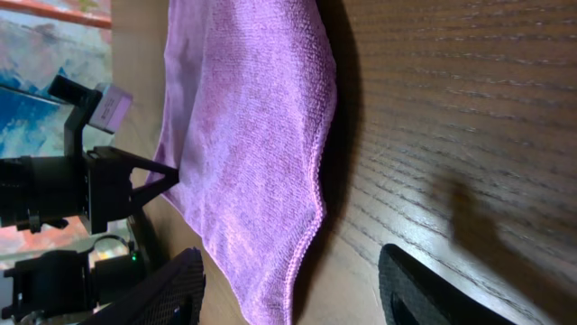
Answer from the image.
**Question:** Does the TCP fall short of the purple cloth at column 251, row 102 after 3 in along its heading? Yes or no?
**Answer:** Yes

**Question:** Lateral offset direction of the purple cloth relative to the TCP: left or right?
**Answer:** Left

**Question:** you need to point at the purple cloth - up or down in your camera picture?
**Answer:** Up

